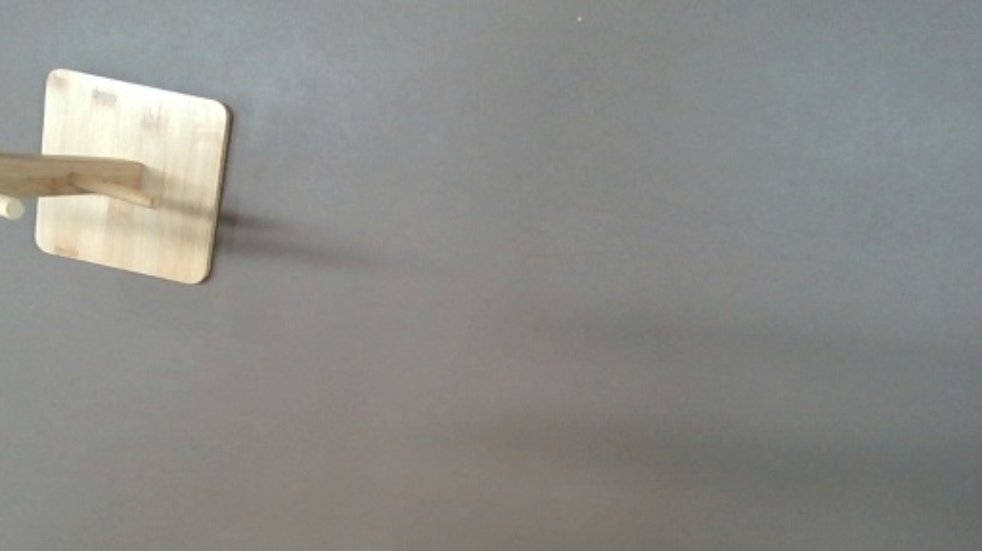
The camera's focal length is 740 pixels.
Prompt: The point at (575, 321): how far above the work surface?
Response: 0.0 centimeters

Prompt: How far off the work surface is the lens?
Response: 66.4 centimeters

